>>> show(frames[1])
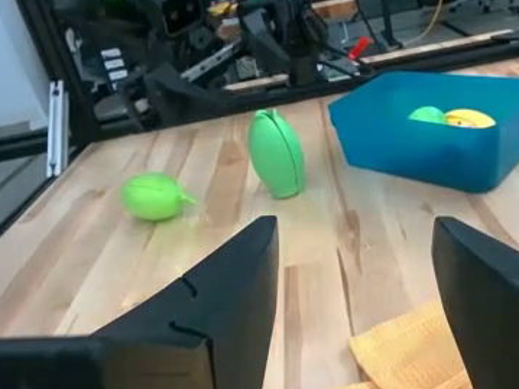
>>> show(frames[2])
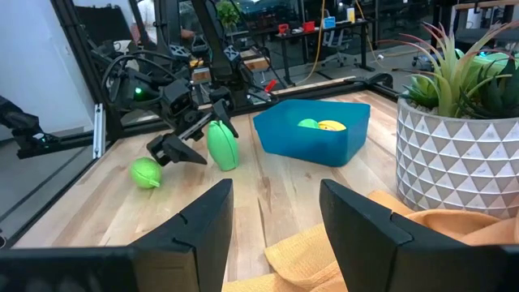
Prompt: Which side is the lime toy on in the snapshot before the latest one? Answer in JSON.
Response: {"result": "left"}

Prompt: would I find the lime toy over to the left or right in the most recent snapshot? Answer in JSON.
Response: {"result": "left"}

